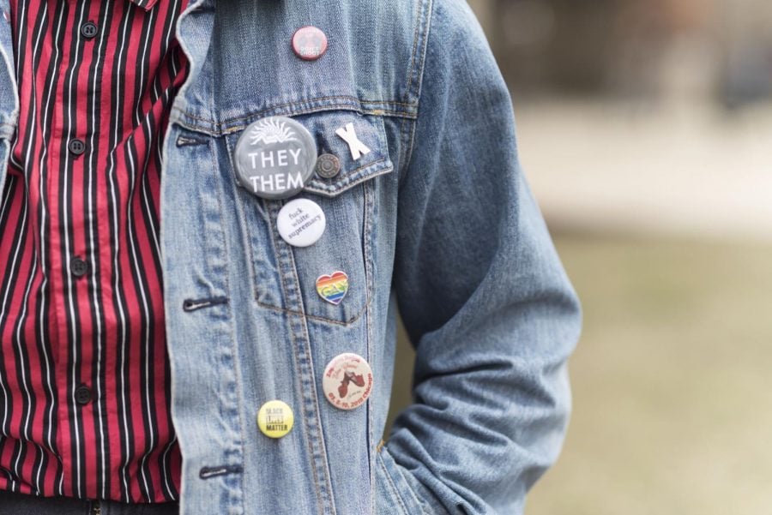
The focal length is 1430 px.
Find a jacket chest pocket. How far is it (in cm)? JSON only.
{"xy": [343, 236], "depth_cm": 99.4}
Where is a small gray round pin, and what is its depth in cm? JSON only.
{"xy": [274, 158], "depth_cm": 98.5}
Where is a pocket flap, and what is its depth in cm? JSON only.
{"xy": [347, 148], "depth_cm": 101.0}
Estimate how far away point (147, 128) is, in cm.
97.1
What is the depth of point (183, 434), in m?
0.947
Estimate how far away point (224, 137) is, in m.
0.991
